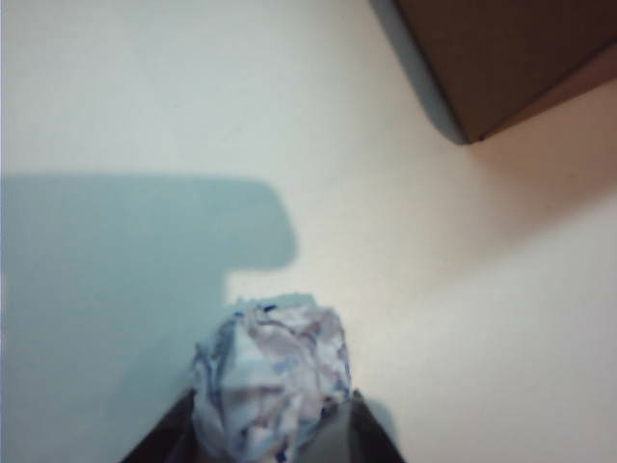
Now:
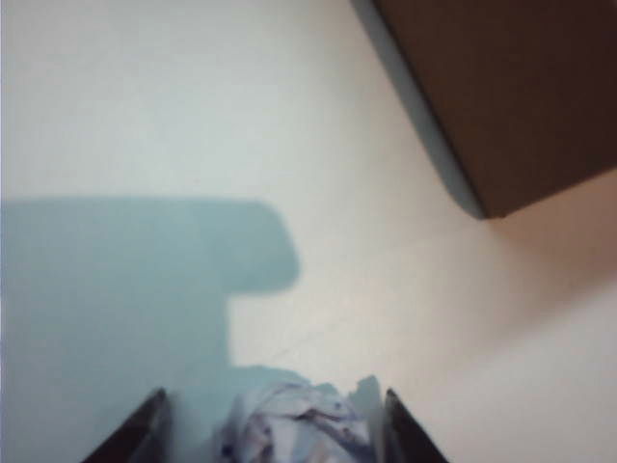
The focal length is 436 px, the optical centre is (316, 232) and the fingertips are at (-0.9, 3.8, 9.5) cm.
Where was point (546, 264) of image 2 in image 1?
[524, 187]
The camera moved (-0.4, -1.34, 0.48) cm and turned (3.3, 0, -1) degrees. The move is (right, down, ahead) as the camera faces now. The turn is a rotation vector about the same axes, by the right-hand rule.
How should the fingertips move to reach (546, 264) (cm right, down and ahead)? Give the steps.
Same point in image 1: (524, 187)
Lens distortion: small
With the camera's turn undone = (524, 187) rotated by (-3.3, 0, 1) degrees = (524, 216)
Parallax in y = 216 - 264 = -48 px
Pixels from centre = 216 - 232 = -16 px
Depth = (focal length * move down - pixels from centre * move ahead) / parallax = (436 * (-1.34) - (-16) * 0.48) / (-48) = (-584.24 - (-7.68)) / (-48) = -576.56 / (-48) = 12.0 cm
Right of the camera = (x - centre x) * depth / focal length = (546 - 316) * 12.0 / 436 = 6.3 cm
Down from the camera = (y - centre y) * depth / focal length = (264 - 232) * 12.0 / 436 = 0.9 cm
From the fingertips = (right, down, depth) - fingertips = (6.3, 0.9, 12.0) - (-0.9, 3.8, 9.5) = (7.2, -2.9, 2.5) cm
Between the fingers? no
